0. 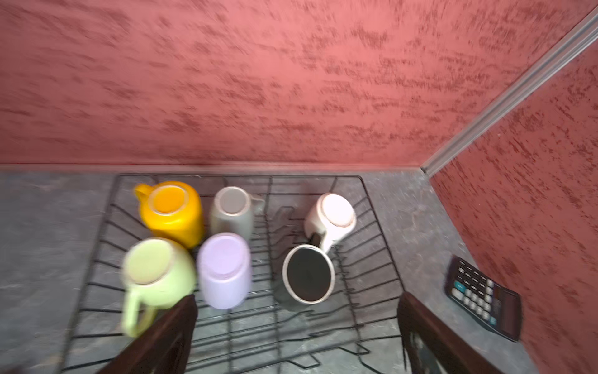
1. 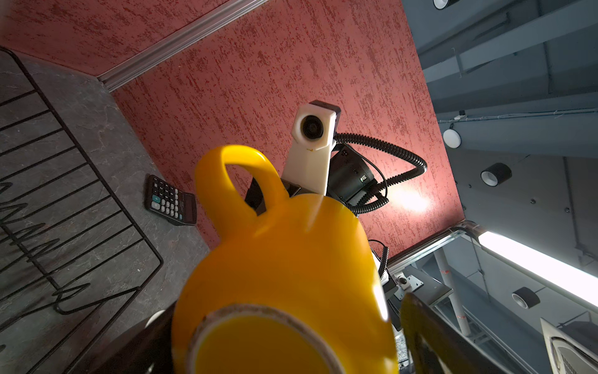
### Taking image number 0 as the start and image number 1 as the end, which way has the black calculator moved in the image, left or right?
left

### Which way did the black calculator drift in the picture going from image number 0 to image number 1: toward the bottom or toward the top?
toward the top

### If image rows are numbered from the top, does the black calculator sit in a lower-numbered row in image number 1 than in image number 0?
yes

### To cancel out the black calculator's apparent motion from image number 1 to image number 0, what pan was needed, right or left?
right

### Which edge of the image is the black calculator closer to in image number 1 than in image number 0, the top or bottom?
top

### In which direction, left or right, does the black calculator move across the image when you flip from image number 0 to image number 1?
left

